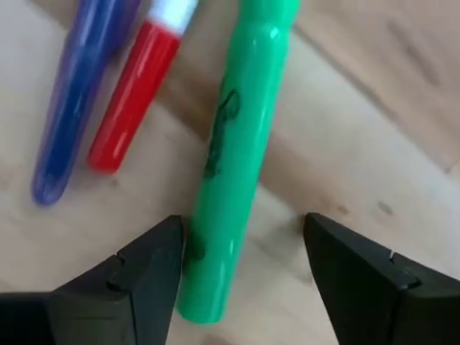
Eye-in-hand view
- Vertical direction from the gripper's centerline to the green marker seen at (258, 46) in wrist view: Up
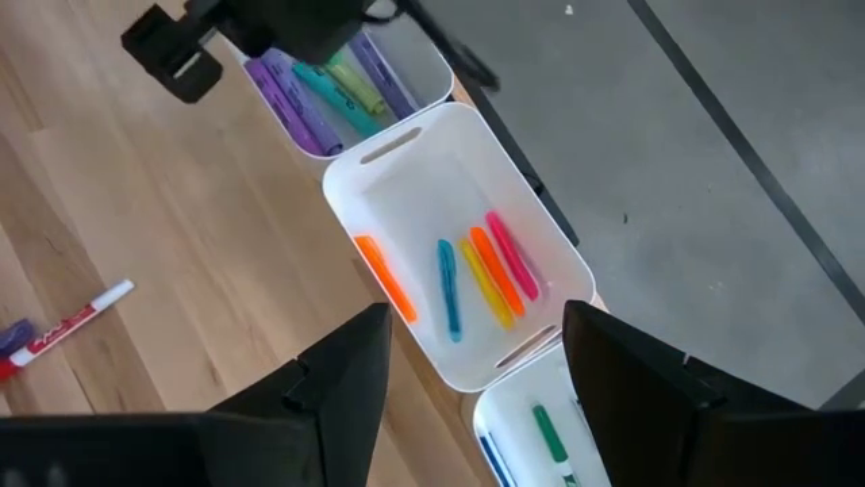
- Vertical direction from the gripper's centerline to the green marker seen at (542, 418) in wrist view: Down
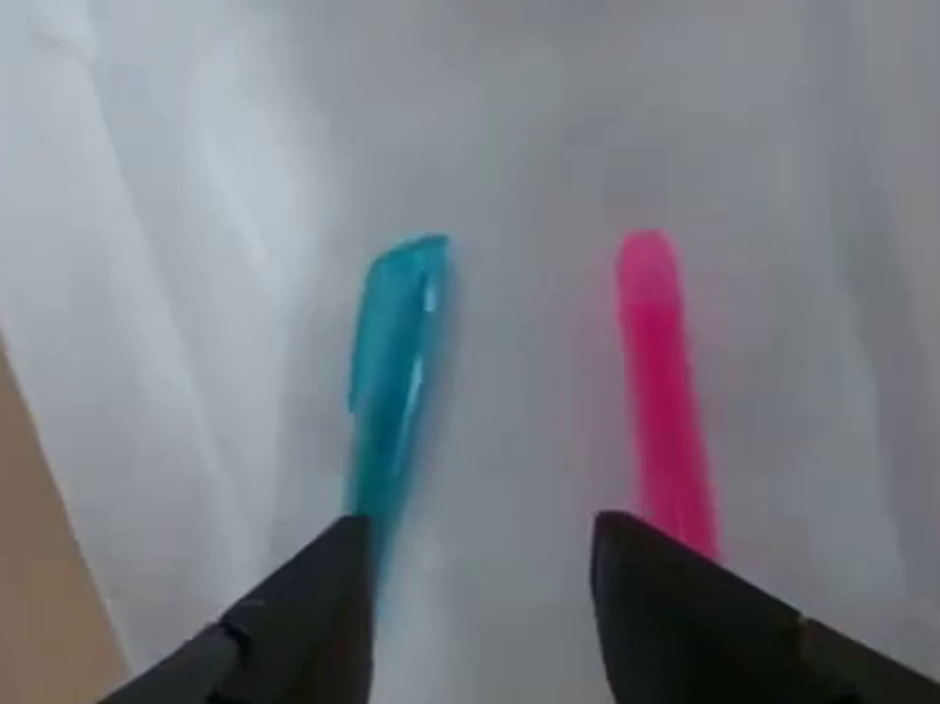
- Vertical direction from the gripper's centerline to the teal marker seen at (407, 283) in wrist view: Up
